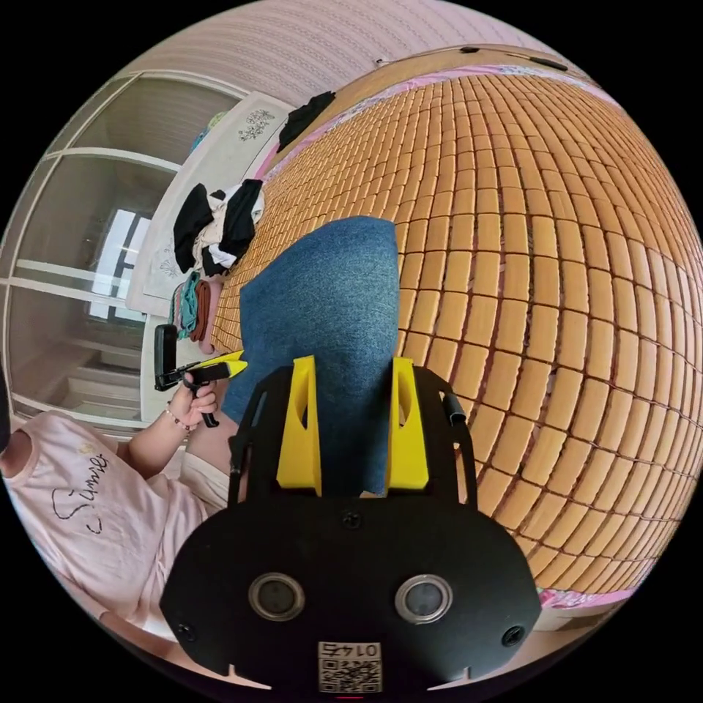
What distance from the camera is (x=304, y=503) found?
4.8cm

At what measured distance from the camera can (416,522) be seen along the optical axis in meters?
0.043

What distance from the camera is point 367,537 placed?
1.59 inches
